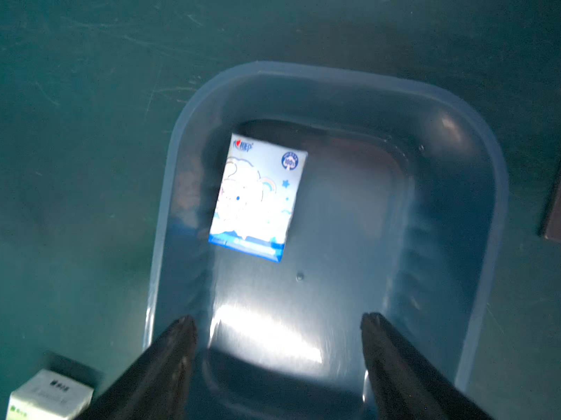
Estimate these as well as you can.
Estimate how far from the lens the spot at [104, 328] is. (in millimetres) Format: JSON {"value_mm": 208}
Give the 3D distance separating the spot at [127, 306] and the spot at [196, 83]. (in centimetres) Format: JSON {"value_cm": 18.5}
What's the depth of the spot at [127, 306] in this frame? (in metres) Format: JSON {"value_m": 0.204}
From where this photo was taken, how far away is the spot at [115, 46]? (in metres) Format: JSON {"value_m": 0.181}
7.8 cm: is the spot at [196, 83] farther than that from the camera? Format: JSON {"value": true}
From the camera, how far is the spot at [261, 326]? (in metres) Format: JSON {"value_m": 0.194}
